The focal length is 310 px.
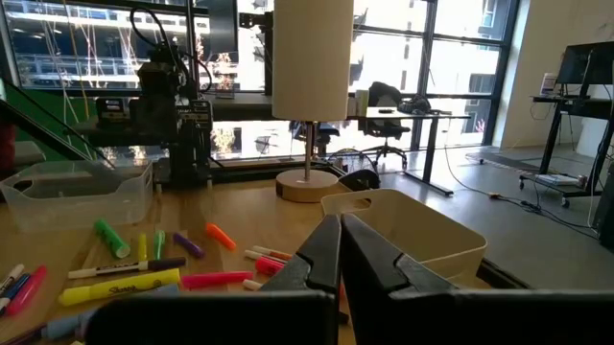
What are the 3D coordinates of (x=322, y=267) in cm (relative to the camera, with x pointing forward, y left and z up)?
(6.7, -0.2, -2.0)

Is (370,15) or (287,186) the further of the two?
(370,15)

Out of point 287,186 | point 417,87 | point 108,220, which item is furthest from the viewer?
point 417,87

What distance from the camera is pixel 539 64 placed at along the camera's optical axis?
413.6cm

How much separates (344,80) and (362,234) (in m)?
0.56

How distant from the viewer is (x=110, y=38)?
2913mm

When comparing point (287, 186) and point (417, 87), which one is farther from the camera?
point (417, 87)

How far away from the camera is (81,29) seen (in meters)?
2.83

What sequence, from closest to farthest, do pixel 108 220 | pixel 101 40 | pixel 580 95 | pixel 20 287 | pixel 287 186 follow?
pixel 20 287 → pixel 108 220 → pixel 287 186 → pixel 580 95 → pixel 101 40

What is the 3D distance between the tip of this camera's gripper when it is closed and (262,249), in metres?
0.37

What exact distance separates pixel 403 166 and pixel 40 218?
11.289 feet

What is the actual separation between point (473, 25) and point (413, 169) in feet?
6.82

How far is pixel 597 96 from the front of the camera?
103.70 inches

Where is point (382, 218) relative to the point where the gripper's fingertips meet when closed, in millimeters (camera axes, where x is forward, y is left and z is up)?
(398, -102, -56)

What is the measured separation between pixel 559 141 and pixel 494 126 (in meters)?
0.91

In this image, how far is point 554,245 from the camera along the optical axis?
2.14 m

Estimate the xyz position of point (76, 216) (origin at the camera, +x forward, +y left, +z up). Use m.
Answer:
(0.498, 0.384, -0.069)

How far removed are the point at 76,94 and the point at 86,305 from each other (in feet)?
11.28

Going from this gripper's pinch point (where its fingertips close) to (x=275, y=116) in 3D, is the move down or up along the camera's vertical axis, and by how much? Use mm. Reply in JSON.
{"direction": "up", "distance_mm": 135}

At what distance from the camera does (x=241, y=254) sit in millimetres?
454

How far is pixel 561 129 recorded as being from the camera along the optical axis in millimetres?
4324

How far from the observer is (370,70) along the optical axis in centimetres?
365.7

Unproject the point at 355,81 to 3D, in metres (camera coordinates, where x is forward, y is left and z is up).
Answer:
(3.653, -0.494, 1.077)

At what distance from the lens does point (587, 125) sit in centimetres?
399.9

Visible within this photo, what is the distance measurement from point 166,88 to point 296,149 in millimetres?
2902

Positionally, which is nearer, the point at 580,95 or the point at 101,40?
the point at 580,95

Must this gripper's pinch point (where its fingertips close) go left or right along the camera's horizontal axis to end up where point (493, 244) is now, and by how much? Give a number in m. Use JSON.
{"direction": "right", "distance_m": 1.236}
